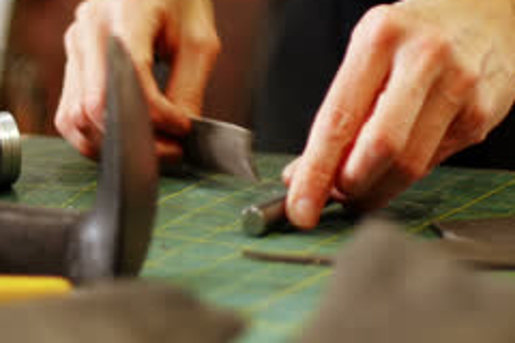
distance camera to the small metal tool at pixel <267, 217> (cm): 80.1
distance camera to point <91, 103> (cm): 92.3
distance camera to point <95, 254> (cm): 69.2
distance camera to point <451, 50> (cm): 80.6
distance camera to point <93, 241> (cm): 69.4
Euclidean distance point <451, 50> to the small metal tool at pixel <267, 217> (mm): 130
